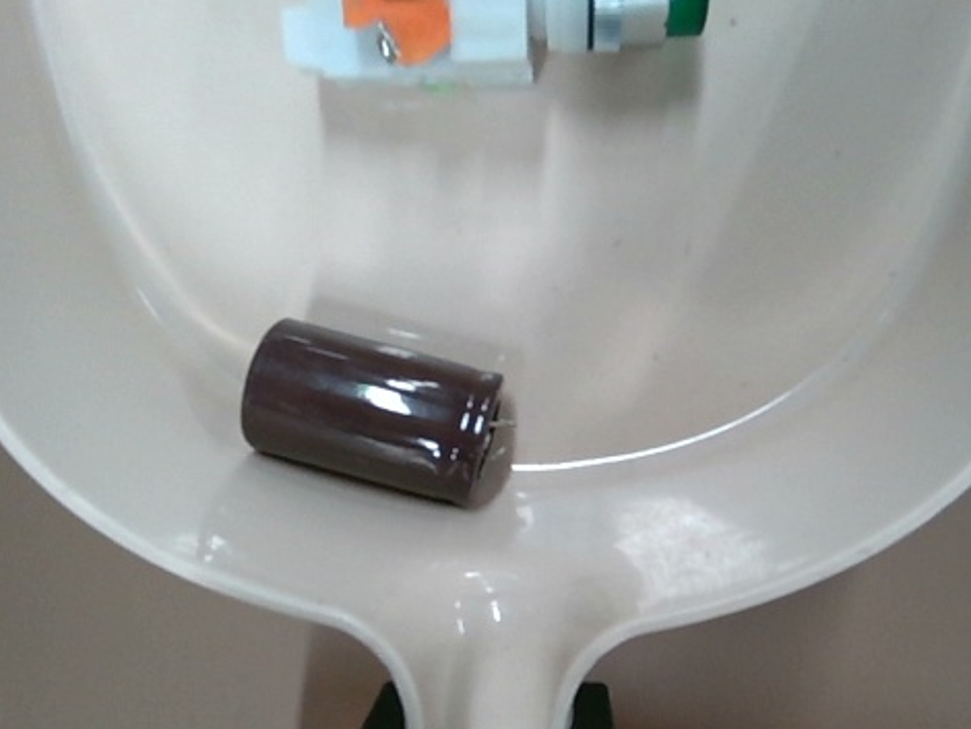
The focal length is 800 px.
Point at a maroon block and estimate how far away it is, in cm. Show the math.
Position in the image: (374, 409)
Endpoints: (247, 379), (513, 450)
Size in pixels = sqrt((513 - 247)^2 + (450 - 379)^2) = 275 px
True size: about 6.1 cm
Distance from the camera = focal length * true size / size in pixels = 800 * 6.1 / 275 = 17.7 cm
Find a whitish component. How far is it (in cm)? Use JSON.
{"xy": [494, 5], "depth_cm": 16.1}
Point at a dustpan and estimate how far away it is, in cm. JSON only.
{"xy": [868, 263], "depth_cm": 17.6}
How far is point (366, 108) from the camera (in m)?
0.179
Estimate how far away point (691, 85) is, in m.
0.175
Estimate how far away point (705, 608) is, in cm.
15.3
